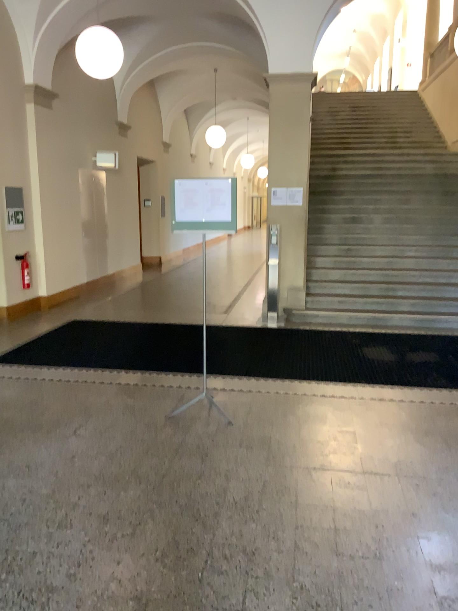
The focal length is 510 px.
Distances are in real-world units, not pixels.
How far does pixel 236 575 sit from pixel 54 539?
35.6 inches

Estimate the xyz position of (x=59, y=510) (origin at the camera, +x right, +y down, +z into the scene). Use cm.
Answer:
(-89, 112, 270)

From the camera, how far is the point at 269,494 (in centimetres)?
287

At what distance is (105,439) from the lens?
138 inches

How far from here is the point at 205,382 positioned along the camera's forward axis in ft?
15.1

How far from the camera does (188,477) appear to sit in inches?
120

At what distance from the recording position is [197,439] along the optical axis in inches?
139

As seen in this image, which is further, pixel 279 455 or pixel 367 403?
pixel 367 403

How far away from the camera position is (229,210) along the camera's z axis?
3.76 meters

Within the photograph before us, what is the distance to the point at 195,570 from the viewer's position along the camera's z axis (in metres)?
2.27

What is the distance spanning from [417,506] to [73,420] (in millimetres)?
2419

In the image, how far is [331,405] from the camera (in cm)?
411

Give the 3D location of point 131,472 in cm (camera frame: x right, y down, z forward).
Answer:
(-58, 105, 308)

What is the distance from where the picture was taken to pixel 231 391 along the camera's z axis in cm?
445

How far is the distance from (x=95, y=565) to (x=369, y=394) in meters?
2.75

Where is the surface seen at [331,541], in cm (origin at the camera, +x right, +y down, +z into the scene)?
(50, 118, 248)

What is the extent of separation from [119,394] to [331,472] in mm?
2003

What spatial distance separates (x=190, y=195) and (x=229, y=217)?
0.32 m

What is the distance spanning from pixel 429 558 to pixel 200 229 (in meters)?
2.52
